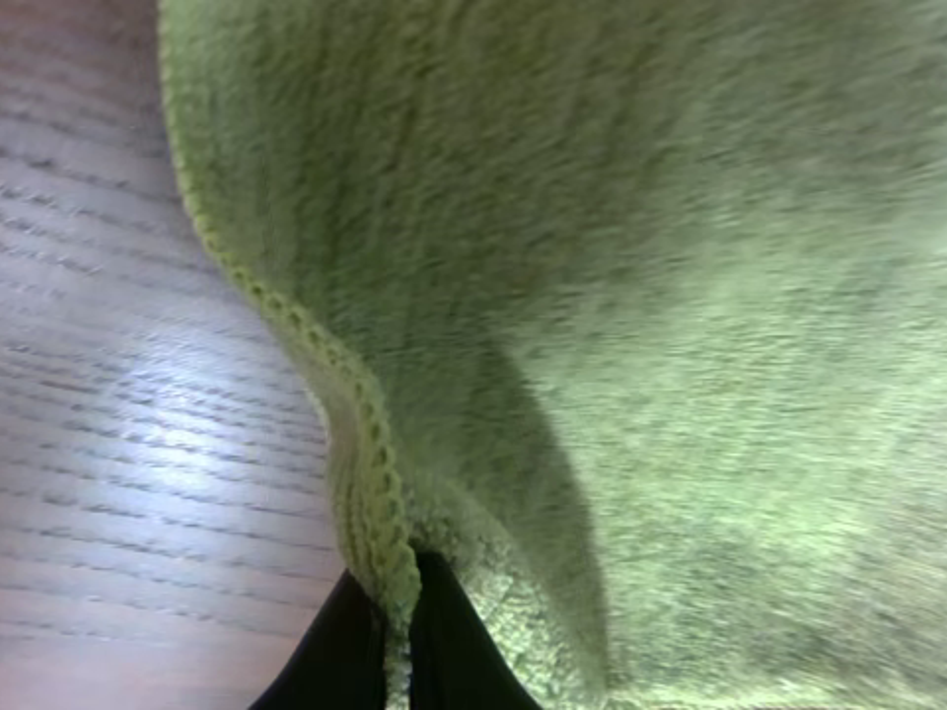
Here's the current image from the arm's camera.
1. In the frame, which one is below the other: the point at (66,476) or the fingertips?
The fingertips
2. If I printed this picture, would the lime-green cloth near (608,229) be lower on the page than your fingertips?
No
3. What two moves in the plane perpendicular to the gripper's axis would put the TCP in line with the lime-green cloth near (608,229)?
Right 3.5 cm, up 4.6 cm
